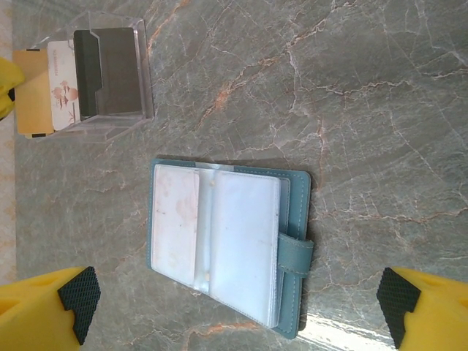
Reading this photo right to left, which comes first, the pale pinkish card located at (175, 219) or the wallet located at (292, 212)? the wallet
Does nudging the pale pinkish card located at (175, 219) toward the right edge of the picture mean closing in on the wallet located at (292, 212) sideways? yes
